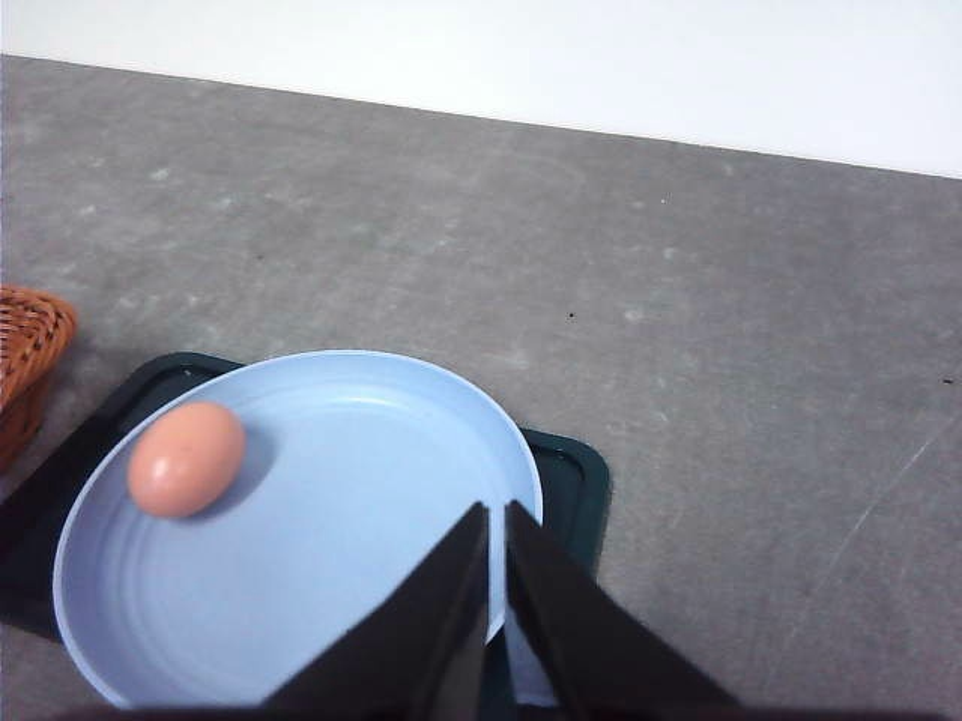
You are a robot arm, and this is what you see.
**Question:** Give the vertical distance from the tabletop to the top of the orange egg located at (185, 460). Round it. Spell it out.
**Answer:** Four centimetres.

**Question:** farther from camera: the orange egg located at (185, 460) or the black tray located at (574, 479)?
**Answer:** The black tray.

